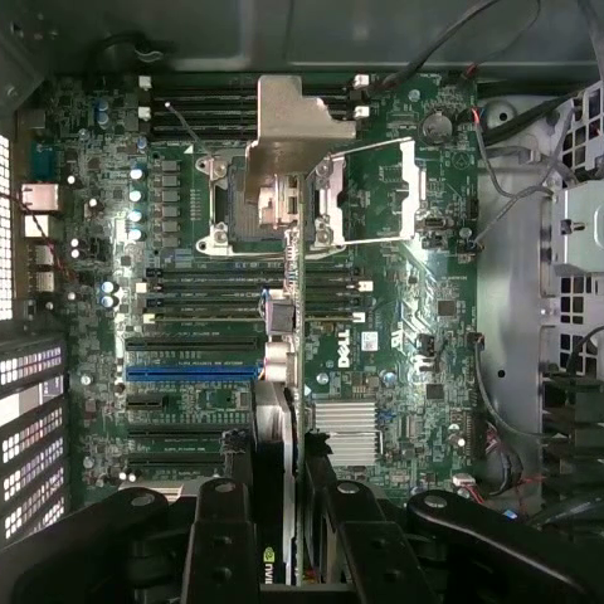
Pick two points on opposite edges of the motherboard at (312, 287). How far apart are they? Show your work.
Actual span ~ 29.8 cm
Edges: (39, 291), (475, 286)
Apparent span = sqrt((475 - 39)**2 + (291 - 286)**2) = 436 px
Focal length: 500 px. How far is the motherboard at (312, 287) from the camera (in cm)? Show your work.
Depth = focal length * actual span / apparent span = 500 * 29.8 / 436 = 34.2 cm
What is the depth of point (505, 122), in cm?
35.2
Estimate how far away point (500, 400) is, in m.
0.355
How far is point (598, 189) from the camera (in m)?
0.259
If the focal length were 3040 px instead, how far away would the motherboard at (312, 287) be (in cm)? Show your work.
Depth = focal length * actual span / apparent span = 3040 * 29.8 / 436 = 207.8 cm
